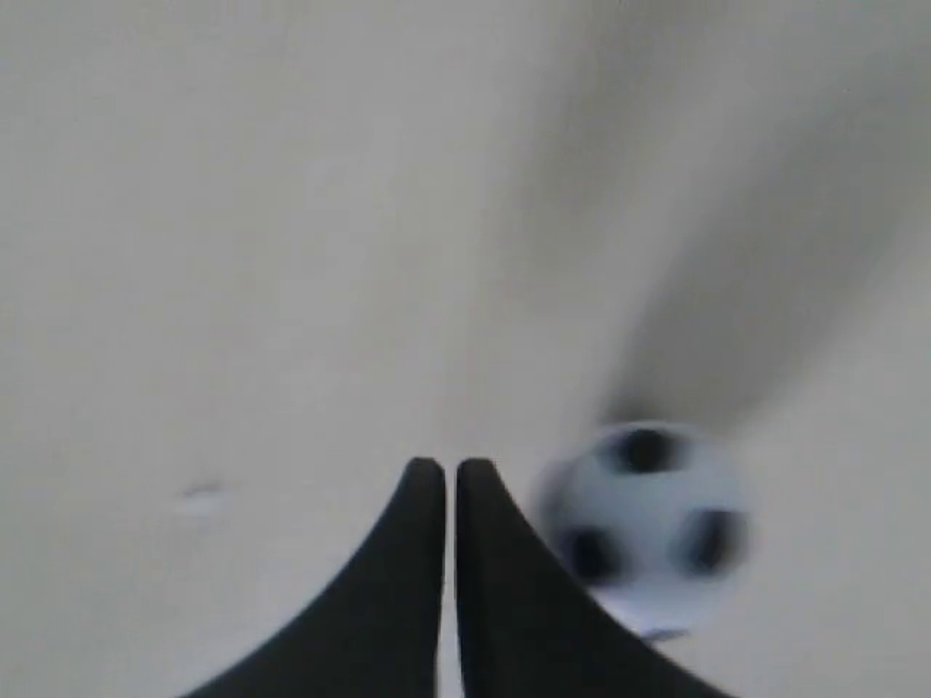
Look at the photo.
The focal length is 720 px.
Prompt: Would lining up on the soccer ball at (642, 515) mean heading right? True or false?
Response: true

